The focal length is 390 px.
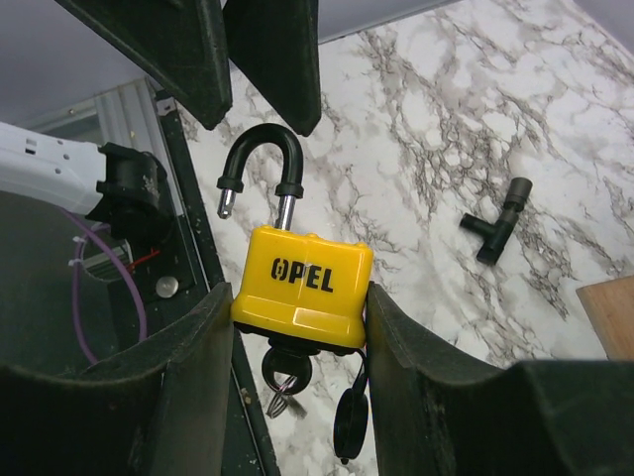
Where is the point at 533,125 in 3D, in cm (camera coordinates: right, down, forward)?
(32.0, -17.1, 57.7)

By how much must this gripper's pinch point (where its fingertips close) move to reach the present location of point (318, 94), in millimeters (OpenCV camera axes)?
(6, -84, 22)

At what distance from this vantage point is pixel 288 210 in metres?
0.14

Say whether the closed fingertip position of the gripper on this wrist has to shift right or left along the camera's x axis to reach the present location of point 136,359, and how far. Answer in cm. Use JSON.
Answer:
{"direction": "left", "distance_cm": 3.1}

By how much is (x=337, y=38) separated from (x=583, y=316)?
0.57m

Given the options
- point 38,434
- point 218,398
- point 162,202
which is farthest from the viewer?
point 162,202

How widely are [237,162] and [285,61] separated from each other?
0.05 meters

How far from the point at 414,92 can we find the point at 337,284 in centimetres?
56.3

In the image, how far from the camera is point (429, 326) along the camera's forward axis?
0.47 meters

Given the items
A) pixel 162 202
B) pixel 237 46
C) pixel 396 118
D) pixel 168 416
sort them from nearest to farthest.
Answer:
pixel 168 416 < pixel 237 46 < pixel 162 202 < pixel 396 118

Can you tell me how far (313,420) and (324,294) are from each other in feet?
1.20

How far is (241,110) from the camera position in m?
0.62

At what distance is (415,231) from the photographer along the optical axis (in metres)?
0.52

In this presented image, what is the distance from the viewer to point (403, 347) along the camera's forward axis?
8.4 centimetres

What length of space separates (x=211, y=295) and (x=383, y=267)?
1.311 feet

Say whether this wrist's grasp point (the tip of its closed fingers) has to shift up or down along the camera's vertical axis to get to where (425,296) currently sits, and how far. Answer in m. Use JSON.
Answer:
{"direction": "down", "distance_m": 0.050}

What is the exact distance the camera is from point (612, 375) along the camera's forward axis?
0.03 metres

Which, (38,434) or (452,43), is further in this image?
(452,43)

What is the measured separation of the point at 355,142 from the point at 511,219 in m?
0.24

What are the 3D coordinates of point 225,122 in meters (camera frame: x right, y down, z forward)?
(-0.149, -0.186, 0.613)

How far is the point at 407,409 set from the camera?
0.07 metres

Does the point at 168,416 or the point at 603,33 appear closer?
the point at 168,416

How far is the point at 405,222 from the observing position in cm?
52.8

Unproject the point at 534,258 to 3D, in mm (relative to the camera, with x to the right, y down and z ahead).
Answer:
(277, 23, 498)

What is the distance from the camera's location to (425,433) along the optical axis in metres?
0.06

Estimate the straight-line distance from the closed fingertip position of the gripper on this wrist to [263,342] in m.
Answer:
0.35

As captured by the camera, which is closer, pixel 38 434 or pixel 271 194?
pixel 38 434
